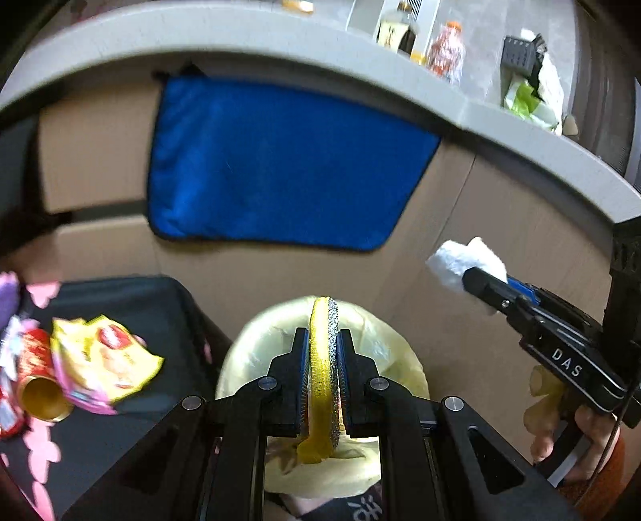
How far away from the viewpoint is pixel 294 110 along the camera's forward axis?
0.22m

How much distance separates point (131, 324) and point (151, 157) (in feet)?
0.60

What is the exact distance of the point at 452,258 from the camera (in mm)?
155

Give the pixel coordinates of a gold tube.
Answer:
[40,396]

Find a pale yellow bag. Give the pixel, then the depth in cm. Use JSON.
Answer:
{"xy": [384, 353], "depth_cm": 29.7}

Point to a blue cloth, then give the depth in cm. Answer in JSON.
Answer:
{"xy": [280, 168], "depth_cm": 25.5}

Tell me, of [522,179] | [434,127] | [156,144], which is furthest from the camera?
[434,127]

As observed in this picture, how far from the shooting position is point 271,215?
0.29 m

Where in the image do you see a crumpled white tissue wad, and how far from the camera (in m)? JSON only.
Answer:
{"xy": [460, 256], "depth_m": 0.149}

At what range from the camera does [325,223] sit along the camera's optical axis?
33.1cm

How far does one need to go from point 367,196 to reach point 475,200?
16.3 cm

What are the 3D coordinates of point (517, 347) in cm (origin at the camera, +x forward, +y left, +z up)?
(24.9, -27.0, -10.6)

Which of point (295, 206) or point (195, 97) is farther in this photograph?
point (295, 206)

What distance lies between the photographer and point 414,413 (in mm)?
61

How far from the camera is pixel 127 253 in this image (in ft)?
0.78

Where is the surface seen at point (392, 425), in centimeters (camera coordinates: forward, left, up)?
(5.7, -1.9, -4.3)

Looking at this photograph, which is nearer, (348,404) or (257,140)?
(348,404)

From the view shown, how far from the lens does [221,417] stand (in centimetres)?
6.4

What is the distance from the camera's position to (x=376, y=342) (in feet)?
1.00

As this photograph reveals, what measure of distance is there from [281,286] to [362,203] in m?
0.17

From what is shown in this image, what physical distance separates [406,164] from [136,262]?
388mm
